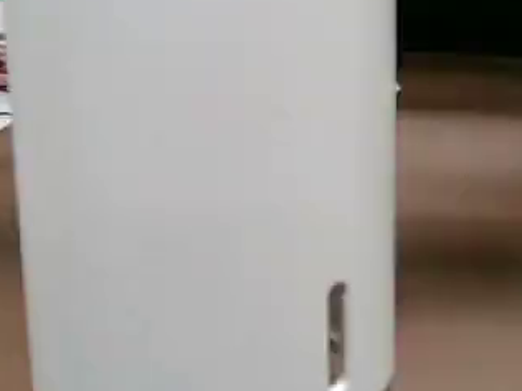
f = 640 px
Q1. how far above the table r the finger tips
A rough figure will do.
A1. About 129 millimeters.

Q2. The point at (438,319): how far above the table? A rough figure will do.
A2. About 0 millimeters.

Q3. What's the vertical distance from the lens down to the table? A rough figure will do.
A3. About 228 millimeters.

